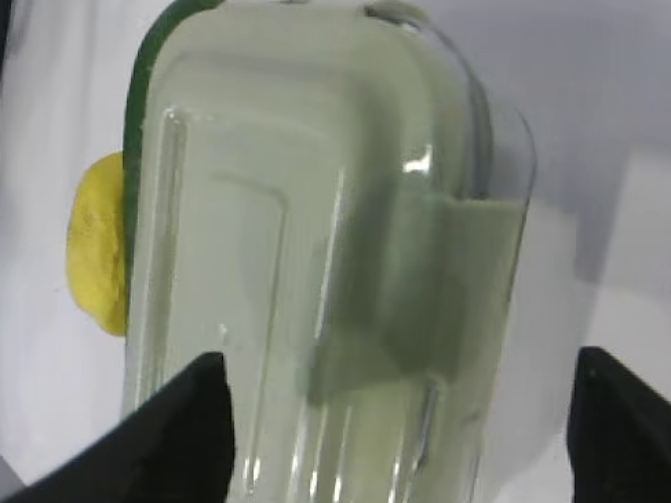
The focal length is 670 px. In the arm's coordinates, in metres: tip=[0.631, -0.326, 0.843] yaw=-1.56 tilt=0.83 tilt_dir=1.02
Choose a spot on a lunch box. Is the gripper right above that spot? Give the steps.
Lunch box: at (324, 295)
Going straight down, the gripper lands at: (439, 384)
Offset right in the picture ≈ -0.017 m
Offset up in the picture ≈ 0.017 m
Picture right, in the arm's axes = (cos(yaw), sin(yaw)) = (cos(-1.56), sin(-1.56)) = (0.011, -1.000)
Picture up, in the arm's axes = (-sin(yaw), cos(yaw)) = (1.000, 0.011)
Move = offset right × picture right + offset up × picture up = -0.017 × (0.011, -1.000) + 0.017 × (1.000, 0.011) = (0.017, 0.017) m
New position = tip + move = (0.631, -0.326) + (0.017, 0.017) = (0.648, -0.309) m
Length of the move = √(0.017² + 0.017²) = 0.024 m
Lined up (within 0.02 m)? 0.024 ≥ 0.02, so no
